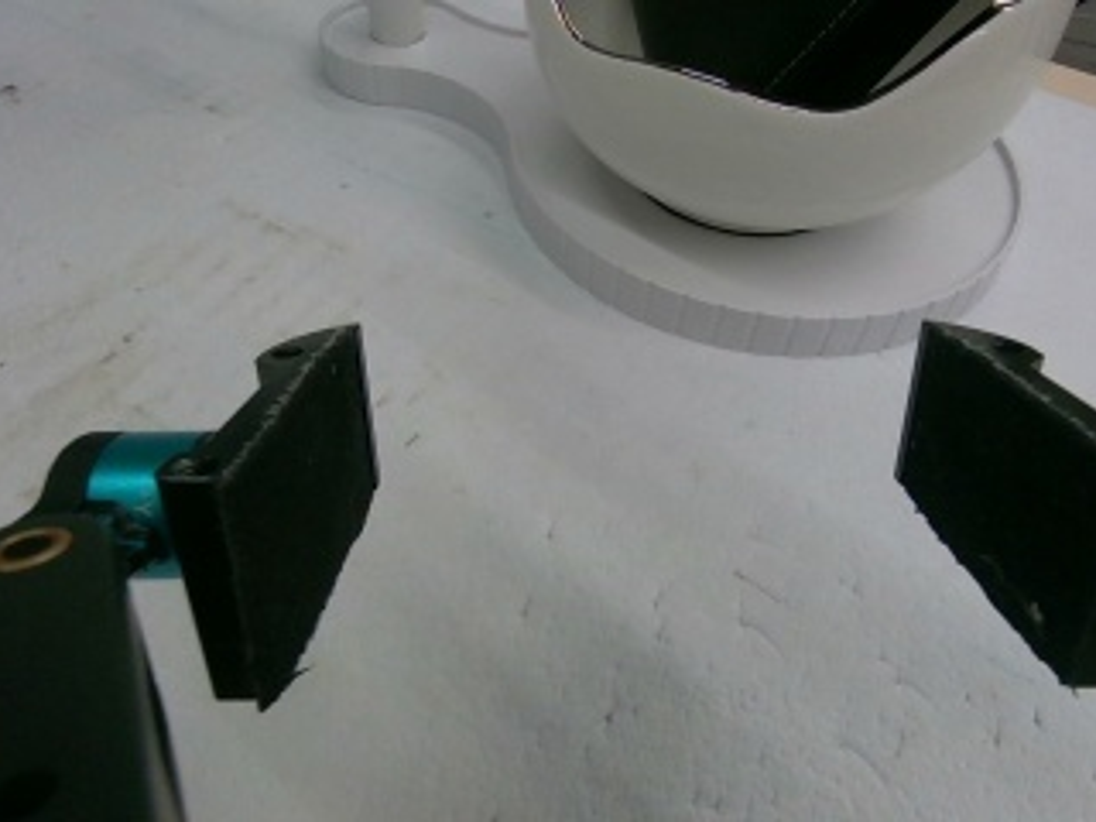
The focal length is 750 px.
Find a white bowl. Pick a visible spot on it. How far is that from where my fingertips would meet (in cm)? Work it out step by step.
Where the fingertips would meet: at (637, 453), depth ≈ 11.2 cm
White bowl: at (779, 118), depth ≈ 15.5 cm
Ahead = object depth − fingertip depth = 15.5 − 11.2 = 4.3 cm
Right of the fingertips ≈ 3.3 cm
Down from the fingertips ≈ -6.8 cm
Total distance = √(ahead² + right² + down²) = √(4.3² + 3.3² + (-6.8)²) = 8.7 cm
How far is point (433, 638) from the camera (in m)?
0.155
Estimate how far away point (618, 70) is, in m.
0.165
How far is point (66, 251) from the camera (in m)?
0.219
